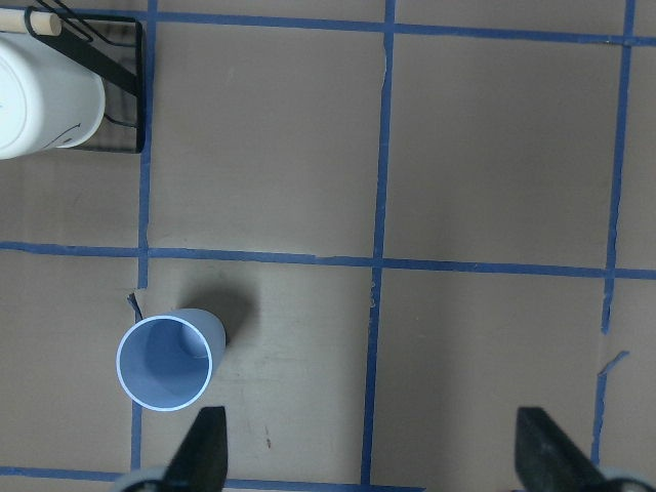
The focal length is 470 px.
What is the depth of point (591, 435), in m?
0.494
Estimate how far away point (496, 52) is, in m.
0.477
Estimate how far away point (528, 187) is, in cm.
48.3
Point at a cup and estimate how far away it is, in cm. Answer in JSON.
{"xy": [169, 354], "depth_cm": 46.6}
